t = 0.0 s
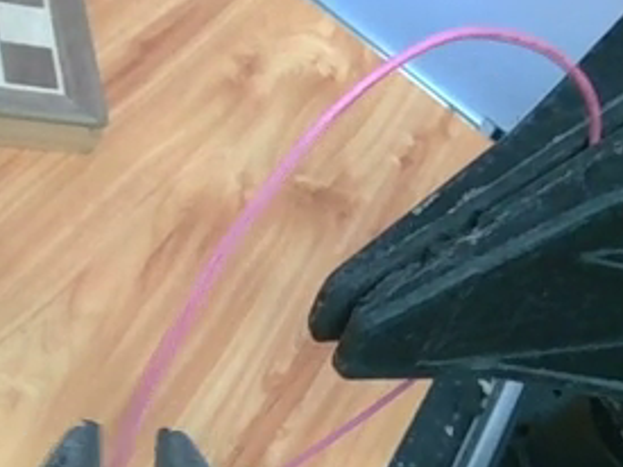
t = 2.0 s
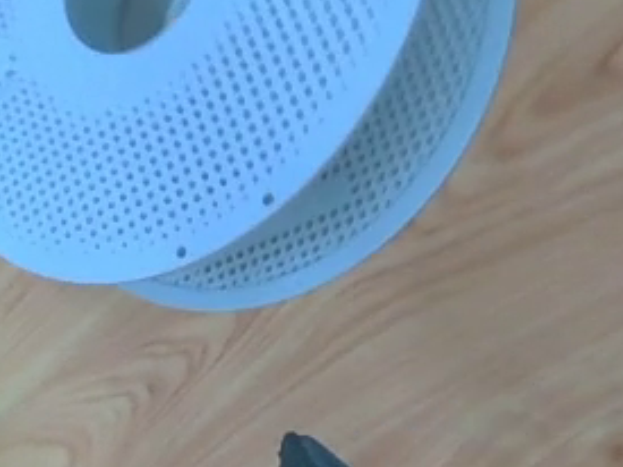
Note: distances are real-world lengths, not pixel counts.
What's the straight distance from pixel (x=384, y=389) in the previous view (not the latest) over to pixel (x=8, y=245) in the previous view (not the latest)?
21.9cm

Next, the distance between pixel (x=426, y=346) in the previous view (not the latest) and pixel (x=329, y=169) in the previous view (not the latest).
48.9cm

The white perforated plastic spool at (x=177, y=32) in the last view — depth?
29.2cm

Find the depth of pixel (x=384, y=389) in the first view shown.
55.0cm

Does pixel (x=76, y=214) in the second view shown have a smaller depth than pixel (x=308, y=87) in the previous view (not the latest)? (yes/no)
yes

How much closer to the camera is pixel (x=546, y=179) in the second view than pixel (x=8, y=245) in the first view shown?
17.6cm

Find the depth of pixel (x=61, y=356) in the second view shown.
37.3cm

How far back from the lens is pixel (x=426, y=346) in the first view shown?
14.8cm

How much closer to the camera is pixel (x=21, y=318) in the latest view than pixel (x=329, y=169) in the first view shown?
24.5cm

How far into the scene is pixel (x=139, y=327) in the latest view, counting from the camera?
35.9cm

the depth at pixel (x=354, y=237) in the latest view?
32.5cm

